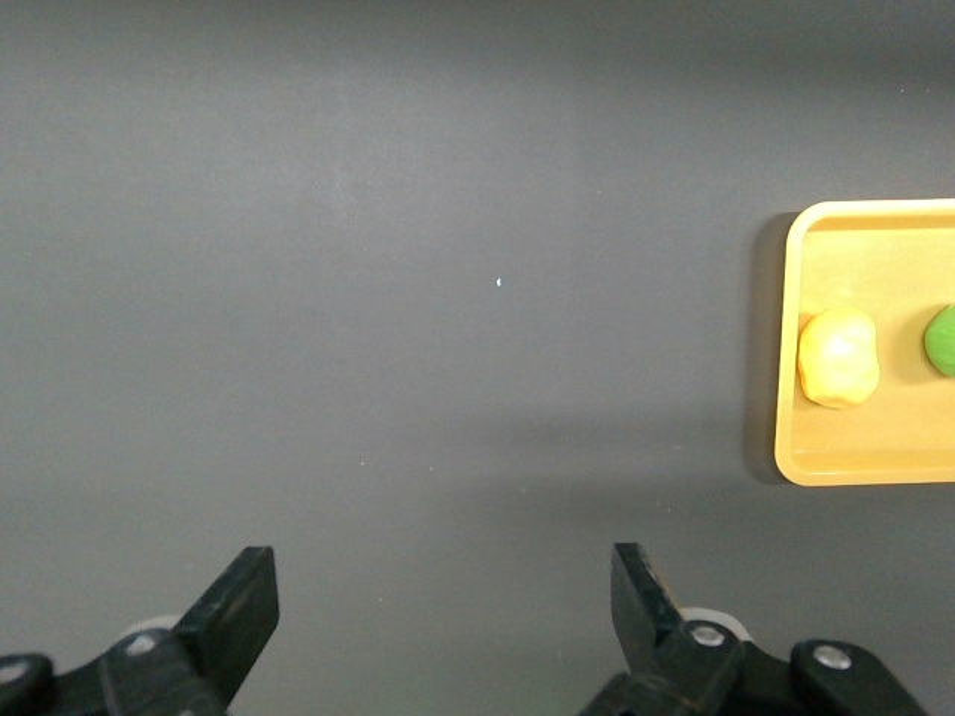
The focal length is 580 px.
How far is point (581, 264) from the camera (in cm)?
54.3
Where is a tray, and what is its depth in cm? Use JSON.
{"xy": [881, 257], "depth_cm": 54.2}
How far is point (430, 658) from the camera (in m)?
0.60
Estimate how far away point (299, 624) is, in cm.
59.4
